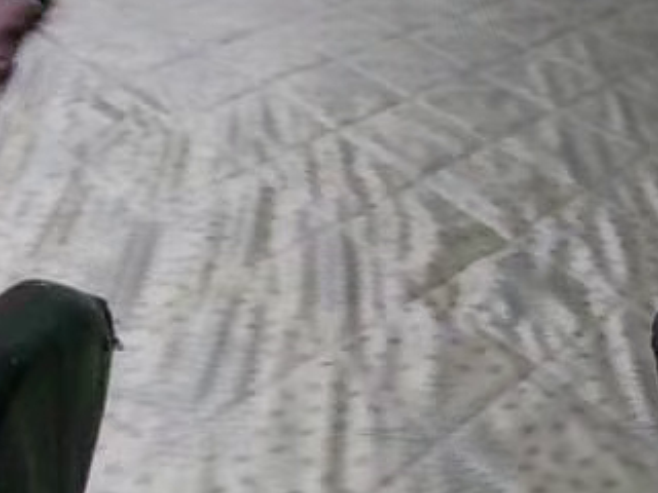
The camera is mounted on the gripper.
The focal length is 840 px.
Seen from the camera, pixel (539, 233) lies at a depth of 0.639 metres.
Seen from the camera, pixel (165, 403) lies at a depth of 0.493 metres.
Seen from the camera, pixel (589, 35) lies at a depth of 0.910 metres.
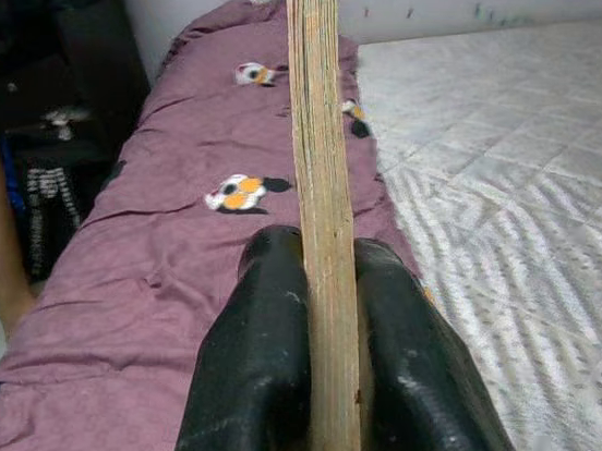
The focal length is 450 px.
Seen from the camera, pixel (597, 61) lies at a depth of 0.990 metres.
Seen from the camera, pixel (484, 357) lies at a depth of 0.442 metres.
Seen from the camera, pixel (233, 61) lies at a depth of 1.052 metres.
